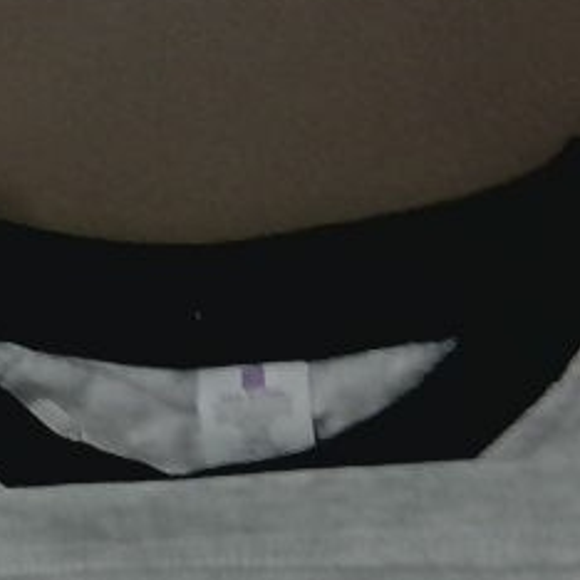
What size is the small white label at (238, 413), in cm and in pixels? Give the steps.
Real span ≈ 2.6 cm
Opposite edges: (199, 417), (310, 407)
Span in the image = sqrt((310 - 199)^2 + (417 - 407)^2) = 111 px
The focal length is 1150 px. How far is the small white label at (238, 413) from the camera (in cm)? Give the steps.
Depth = focal length * real span / span in the image = 1150 * 2.6 / 111 = 26.9 cm
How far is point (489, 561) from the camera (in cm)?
24.8
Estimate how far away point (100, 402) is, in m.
0.277
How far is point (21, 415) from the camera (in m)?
0.282
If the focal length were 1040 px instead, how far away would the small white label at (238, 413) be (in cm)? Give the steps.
Depth = focal length * real span / span in the image = 1040 * 2.6 / 111 = 24.4 cm
